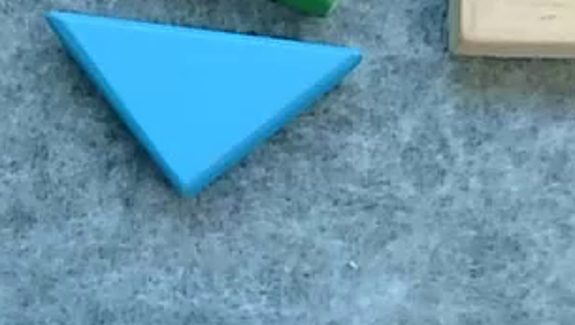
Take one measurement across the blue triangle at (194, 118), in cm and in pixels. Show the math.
Actual size ≈ 2.4 cm
Edges: (185, 193), (205, 28)
Size in pixels = sqrt((205 - 185)^2 + (193 - 28)^2) = 166 px
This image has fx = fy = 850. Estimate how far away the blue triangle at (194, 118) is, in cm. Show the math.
Depth = focal length * actual size / size in pixels = 850 * 2.4 / 166 = 12.3 cm
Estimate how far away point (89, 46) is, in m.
0.122
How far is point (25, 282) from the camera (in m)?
0.128
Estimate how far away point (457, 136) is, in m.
0.129
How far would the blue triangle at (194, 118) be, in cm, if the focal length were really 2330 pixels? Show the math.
Depth = focal length * actual size / size in pixels = 2330 * 2.4 / 166 = 33.7 cm
